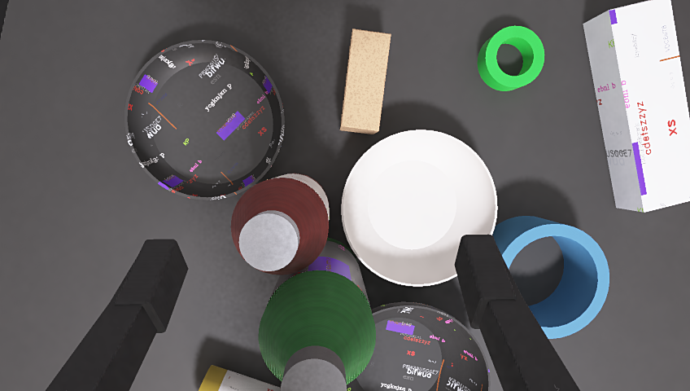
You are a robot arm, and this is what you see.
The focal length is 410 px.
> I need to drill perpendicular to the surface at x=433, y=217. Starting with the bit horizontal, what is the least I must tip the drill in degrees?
90 degrees
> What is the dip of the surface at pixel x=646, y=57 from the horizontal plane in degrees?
0 degrees
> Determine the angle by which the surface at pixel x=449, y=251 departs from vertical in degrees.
49 degrees
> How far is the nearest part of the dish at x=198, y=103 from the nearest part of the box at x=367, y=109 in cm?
4.6 cm
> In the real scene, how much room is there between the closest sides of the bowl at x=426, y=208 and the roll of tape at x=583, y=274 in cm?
1.0 cm
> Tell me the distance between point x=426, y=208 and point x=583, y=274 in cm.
14.5 cm
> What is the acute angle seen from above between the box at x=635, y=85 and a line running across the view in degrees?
76 degrees
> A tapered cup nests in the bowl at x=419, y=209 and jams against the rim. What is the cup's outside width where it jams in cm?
12.5 cm
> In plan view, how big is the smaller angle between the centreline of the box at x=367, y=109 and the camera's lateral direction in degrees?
83 degrees
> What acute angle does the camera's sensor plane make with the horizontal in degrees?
5 degrees
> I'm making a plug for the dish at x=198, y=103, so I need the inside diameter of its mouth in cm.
12.3 cm
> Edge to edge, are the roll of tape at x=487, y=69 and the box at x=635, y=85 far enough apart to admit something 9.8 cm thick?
No
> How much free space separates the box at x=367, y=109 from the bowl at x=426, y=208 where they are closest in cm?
0.8 cm
